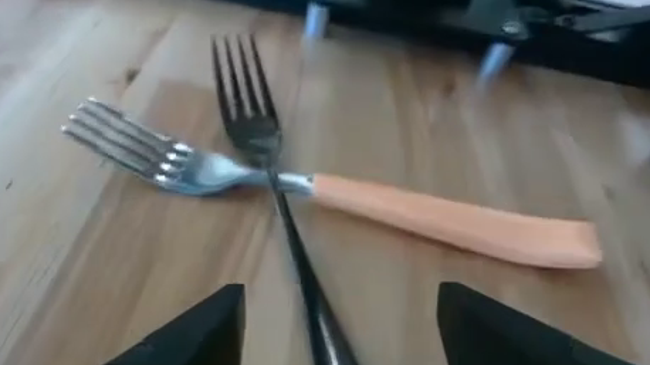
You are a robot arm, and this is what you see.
Prompt: Relative to my gripper, is the orange-handled fork seen at 450,225 on the left or the right? Reply in plain English.
Response: The answer is right.

Prompt: Suppose you drive the end effector forward by 13 cm. Would you still come up short of the orange-handled fork seen at 450,225? Write 1 for yes and 0 for no.
Response: 0

Prompt: From the fingertips, how far forward (along the gripper axis) is the dark all-metal fork seen at 304,274, in centimeters? No need to be exact. Reply in plain English.
Response: Approx. 4 cm.

Prompt: Is the dark all-metal fork seen at 304,274 sitting left or right of the fingertips? Reply in plain English.
Response: Left, I think.

